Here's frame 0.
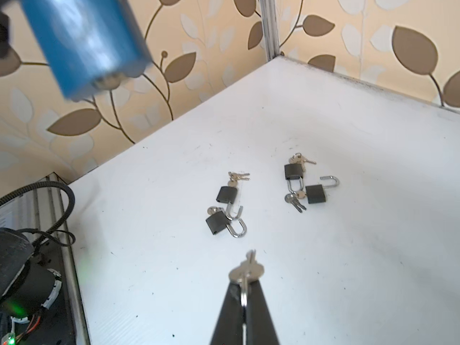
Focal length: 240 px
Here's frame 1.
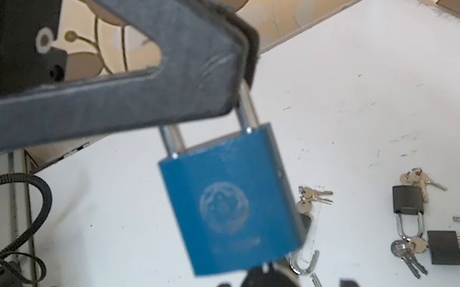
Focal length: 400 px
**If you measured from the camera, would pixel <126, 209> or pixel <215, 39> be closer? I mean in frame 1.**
Pixel <215, 39>.

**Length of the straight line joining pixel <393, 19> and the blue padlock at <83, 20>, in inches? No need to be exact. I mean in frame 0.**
It comes to 25 inches.

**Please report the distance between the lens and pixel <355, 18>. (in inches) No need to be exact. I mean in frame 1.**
The depth is 28 inches.

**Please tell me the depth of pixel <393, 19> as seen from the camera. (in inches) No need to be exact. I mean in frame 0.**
Roughly 18 inches.

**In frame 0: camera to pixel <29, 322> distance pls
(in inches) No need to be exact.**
15 inches or so.

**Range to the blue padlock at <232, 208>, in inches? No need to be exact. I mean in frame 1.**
It's 3 inches away.

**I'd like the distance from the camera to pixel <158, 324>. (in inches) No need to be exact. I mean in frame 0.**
It's 14 inches away.

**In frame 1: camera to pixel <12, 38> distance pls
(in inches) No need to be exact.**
I'd say 4 inches.

